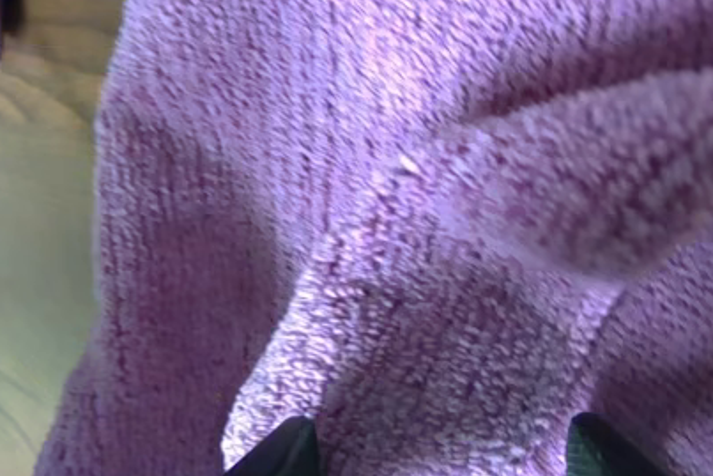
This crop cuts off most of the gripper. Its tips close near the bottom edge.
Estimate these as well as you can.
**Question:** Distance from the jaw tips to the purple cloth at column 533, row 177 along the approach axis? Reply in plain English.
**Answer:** Estimated 0.9 centimetres.

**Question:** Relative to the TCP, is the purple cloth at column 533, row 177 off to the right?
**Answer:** yes

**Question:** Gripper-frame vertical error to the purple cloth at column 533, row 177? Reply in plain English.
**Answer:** Looks like 4.5 centimetres up.

